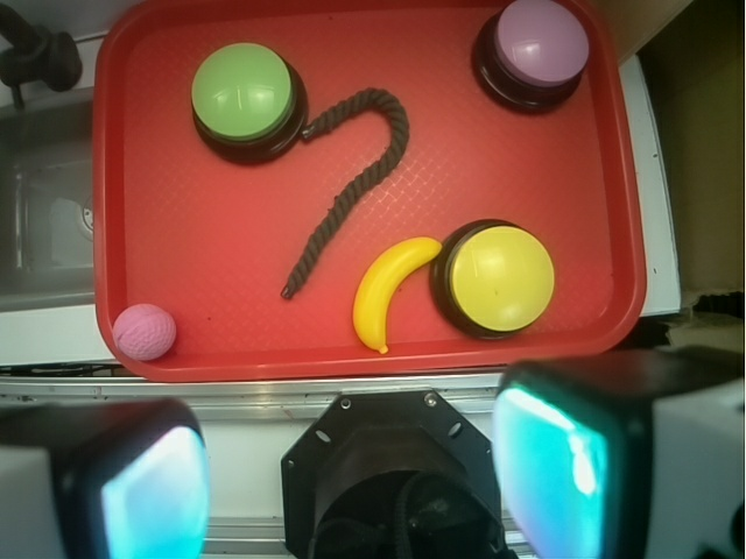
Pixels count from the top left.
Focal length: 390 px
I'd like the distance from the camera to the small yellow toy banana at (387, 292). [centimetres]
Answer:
26.9 centimetres
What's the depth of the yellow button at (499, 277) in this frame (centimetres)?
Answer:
25.4 centimetres
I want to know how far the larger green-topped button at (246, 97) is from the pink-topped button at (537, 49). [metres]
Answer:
0.211 metres
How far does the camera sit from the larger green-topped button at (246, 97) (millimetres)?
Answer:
254 millimetres
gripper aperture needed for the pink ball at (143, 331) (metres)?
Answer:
0.040 metres
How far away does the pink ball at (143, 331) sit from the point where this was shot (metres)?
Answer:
0.250 metres
